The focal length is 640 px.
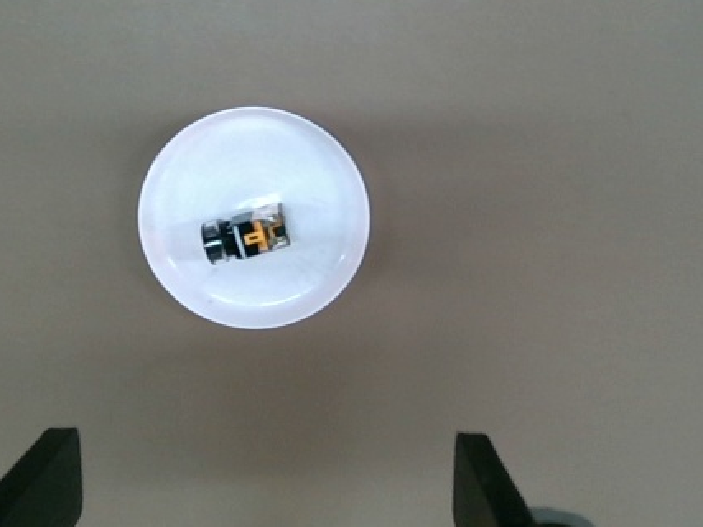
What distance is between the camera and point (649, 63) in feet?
1.71

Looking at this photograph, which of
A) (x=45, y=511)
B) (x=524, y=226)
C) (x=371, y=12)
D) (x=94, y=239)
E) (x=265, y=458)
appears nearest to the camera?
(x=45, y=511)

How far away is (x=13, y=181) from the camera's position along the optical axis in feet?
1.62

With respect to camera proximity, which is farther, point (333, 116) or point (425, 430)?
point (425, 430)

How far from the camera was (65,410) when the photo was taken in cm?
56.4

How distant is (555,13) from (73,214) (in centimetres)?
42.1

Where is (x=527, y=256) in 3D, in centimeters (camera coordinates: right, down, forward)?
(15.2, -0.7, 56.3)

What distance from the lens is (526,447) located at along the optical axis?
62.5 centimetres

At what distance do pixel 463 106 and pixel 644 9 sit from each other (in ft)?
0.53

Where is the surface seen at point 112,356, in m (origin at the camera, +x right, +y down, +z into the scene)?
(-0.209, 0.081, 0.553)

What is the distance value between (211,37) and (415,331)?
303 millimetres

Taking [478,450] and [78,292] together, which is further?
[78,292]

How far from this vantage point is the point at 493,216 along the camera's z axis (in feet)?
1.80

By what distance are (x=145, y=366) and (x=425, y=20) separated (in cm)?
37.5

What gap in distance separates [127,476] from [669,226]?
21.13 inches

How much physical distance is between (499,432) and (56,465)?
533mm

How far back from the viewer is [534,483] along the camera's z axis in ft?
2.09

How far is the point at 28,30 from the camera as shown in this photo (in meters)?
0.46

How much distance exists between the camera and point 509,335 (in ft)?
1.92

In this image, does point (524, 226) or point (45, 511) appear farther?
point (524, 226)

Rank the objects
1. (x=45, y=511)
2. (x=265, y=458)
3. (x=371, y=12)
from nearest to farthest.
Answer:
(x=45, y=511) → (x=371, y=12) → (x=265, y=458)

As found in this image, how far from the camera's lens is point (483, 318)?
578 mm

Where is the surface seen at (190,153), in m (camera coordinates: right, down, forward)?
(-0.129, -0.087, 0.496)
